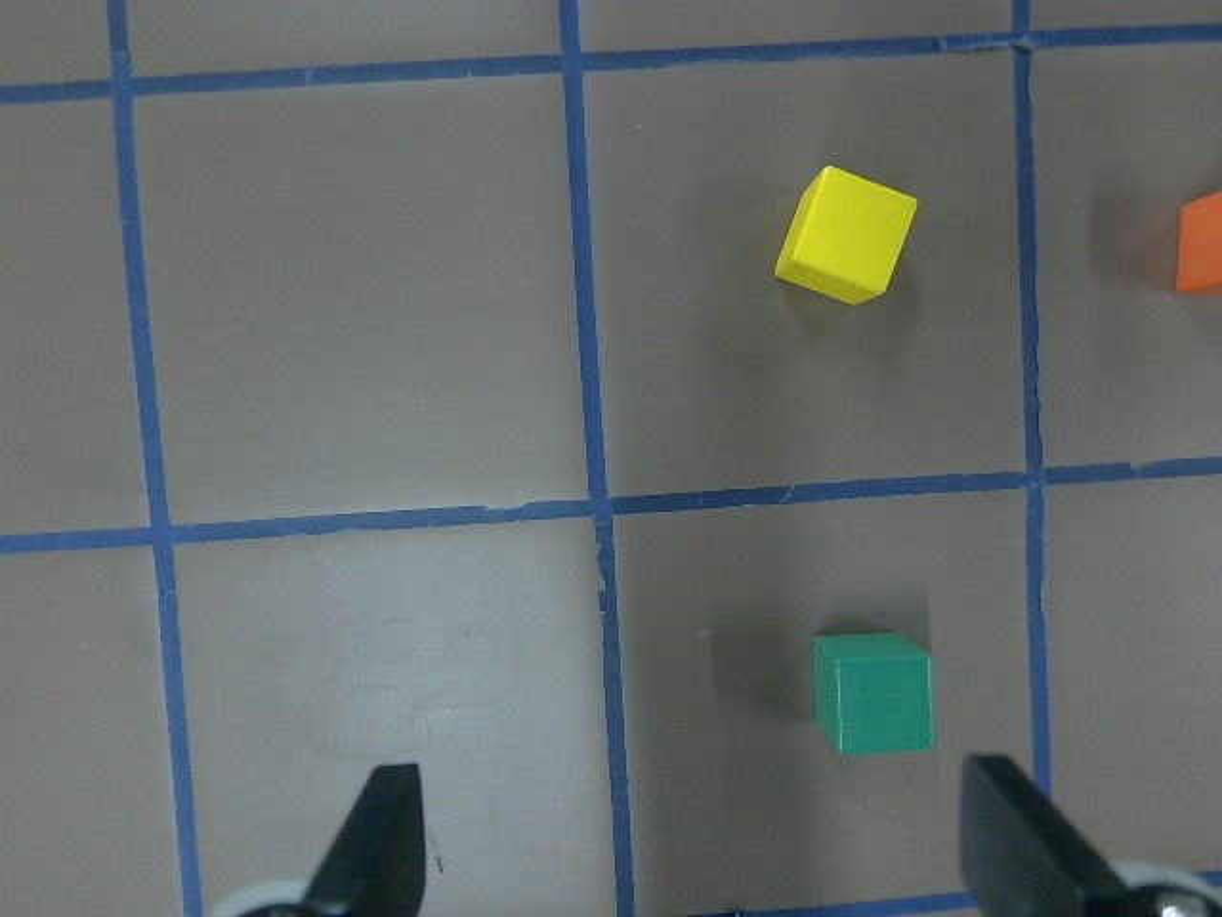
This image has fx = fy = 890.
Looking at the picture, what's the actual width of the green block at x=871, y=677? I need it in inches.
From the image, the width of the green block at x=871, y=677 is estimated at 2.4 inches.
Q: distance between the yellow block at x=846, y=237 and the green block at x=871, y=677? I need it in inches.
The estimated distance from the green block at x=871, y=677 to the yellow block at x=846, y=237 is 8.6 inches.
